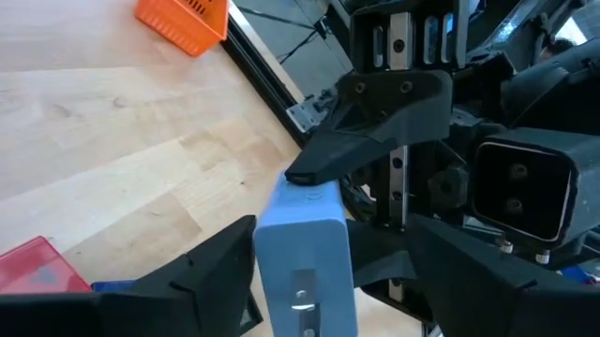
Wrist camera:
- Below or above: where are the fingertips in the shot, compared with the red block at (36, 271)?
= Above.
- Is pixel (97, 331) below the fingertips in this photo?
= Yes.
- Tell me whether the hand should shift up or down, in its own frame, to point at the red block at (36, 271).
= down
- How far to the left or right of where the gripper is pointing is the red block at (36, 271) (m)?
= left by 0.15
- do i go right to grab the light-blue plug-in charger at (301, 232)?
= No.
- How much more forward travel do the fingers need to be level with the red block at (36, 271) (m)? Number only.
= 0.04
